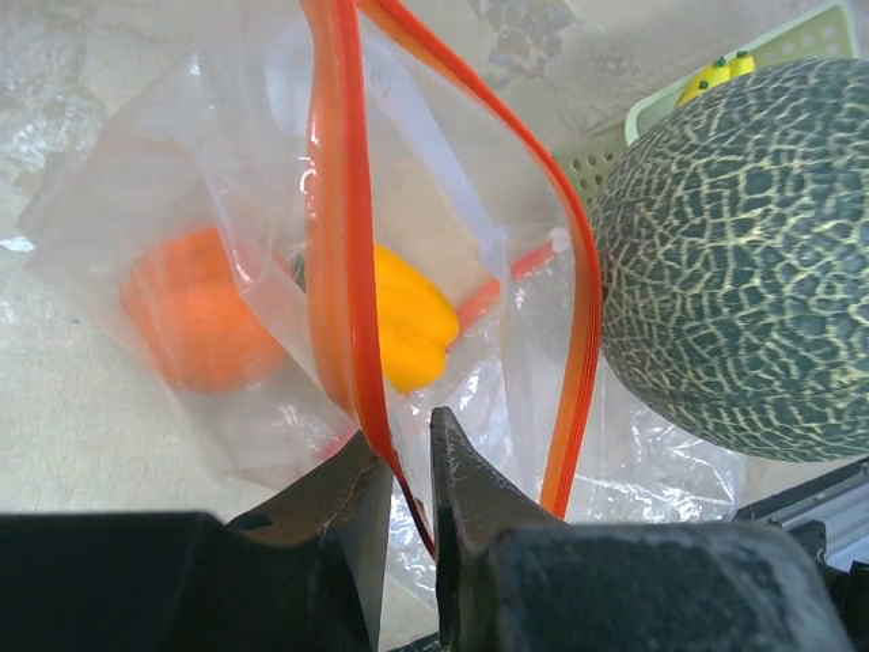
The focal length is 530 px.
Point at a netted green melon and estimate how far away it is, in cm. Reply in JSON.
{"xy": [731, 216], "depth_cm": 15.1}
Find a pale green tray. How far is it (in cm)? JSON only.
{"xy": [822, 33], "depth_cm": 44.3}
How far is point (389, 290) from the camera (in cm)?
29.0
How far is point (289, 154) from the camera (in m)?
0.29
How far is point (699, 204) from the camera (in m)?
0.16
